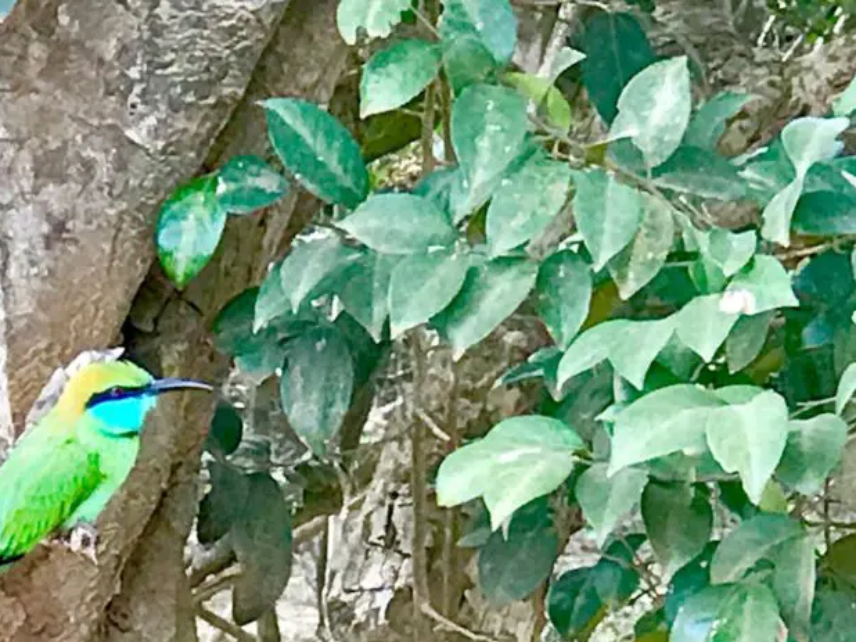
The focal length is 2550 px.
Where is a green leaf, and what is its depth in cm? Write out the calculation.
Position in the image: (510, 466)
Endpoints: (437, 495), (578, 437)
Size in pixels = √((578 − 437)² + (495 − 437)²) = 152 px
Actual size ≈ 5.6 cm
Depth = focal length × actual size ÷ size in pixels = 2550 × 5.6 ÷ 152 = 93.9 cm
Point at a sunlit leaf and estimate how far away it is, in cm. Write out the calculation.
Position in the image: (400, 225)
Endpoints: (340, 222), (455, 232)
Size in pixels = √((455 − 340)² + (232 − 222)²) = 115 px
Actual size ≈ 4.5 cm
Depth = focal length × actual size ÷ size in pixels = 2550 × 4.5 ÷ 115 = 99.8 cm
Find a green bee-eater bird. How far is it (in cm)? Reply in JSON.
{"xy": [50, 477], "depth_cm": 104.1}
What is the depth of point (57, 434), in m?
1.05
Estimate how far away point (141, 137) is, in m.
1.18
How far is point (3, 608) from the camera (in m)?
1.21
